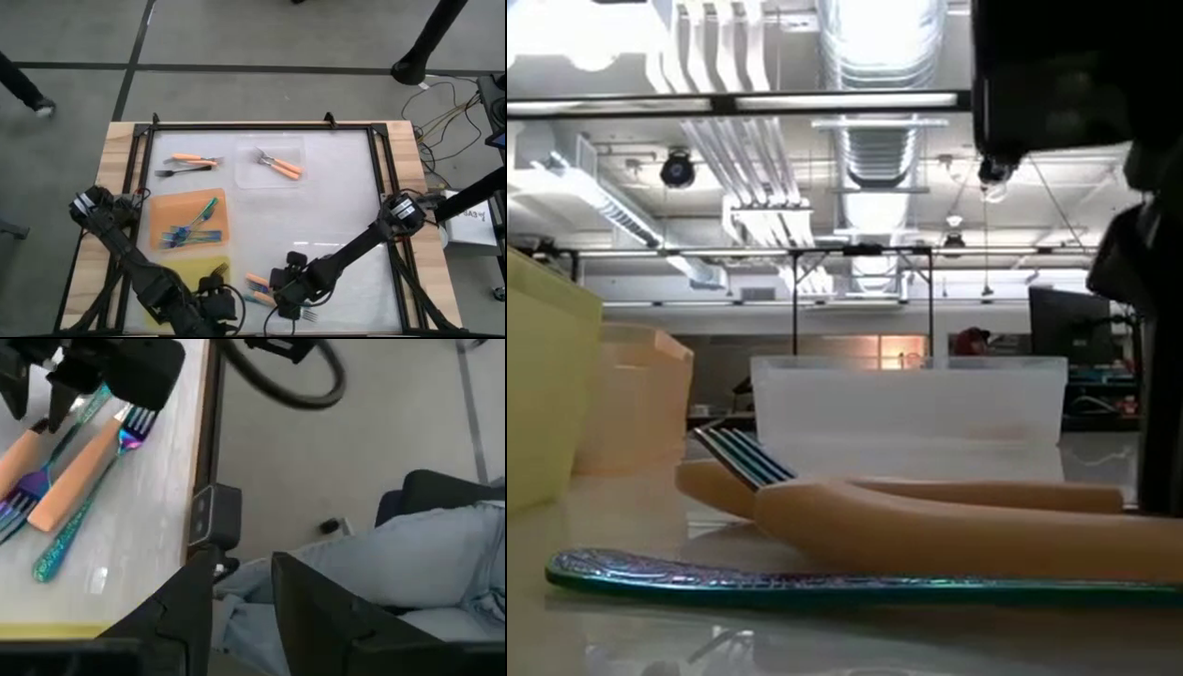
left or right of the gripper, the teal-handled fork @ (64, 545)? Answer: Left!
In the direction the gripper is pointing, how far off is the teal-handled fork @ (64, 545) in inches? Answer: Close to 5.6 in.
